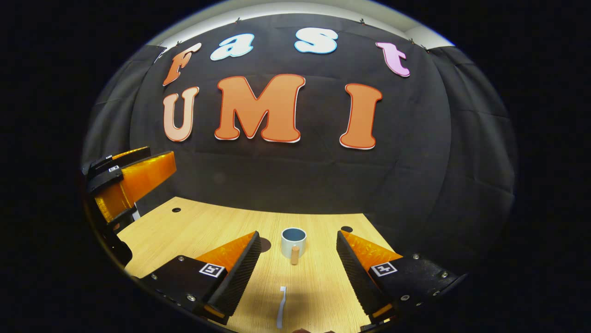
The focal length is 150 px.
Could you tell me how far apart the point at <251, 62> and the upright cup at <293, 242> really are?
31.3 in.
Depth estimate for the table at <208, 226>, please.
20.2 in.
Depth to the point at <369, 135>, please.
22.4 in.
